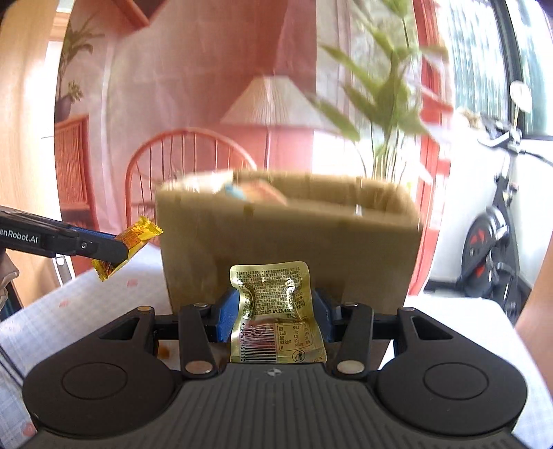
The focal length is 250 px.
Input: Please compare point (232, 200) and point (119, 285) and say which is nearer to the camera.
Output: point (232, 200)
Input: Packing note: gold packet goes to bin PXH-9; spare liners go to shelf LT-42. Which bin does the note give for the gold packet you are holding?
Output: Bin PXH-9
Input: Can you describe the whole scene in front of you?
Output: My black gripper is holding a shiny gold packet in front of an open brown box with a few items in it. Another robot arm reaches in from the left with a yellow-orange item at its tip. Behind the box are a lamp, a red spindle-backed chair, a leafy plant and an exercise bike.
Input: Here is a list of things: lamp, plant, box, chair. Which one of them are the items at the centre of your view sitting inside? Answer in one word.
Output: Box
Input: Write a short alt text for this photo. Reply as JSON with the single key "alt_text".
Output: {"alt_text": "A black gripper holds a gold packet in front of an open brown box, with a lamp, a red chair and a leafy plant behind it."}
